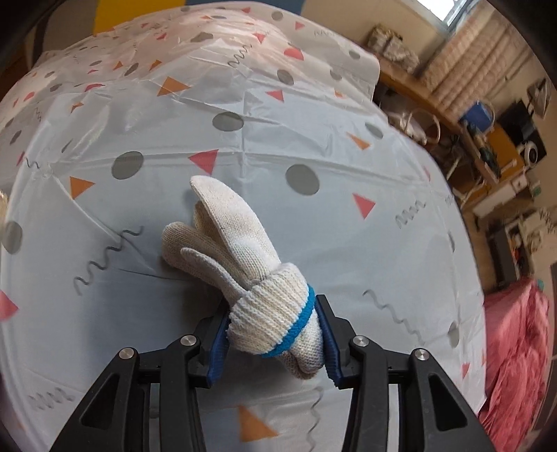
depth check: the patterned tablecloth at x=244, y=132 vs pixel x=223, y=221, which is farther
Answer:
the patterned tablecloth at x=244, y=132
What's the camera's distance to pixel x=248, y=330?
Answer:
~3.2 inches
need distance the patterned tablecloth at x=244, y=132 to pixel x=202, y=87
Answer:
~3.2 inches
I'm checking: pixel x=348, y=108 further than 4 inches from the camera?
Answer:
yep
For this image, determine the depth of pixel x=202, y=87.
Answer:
~6.8 inches
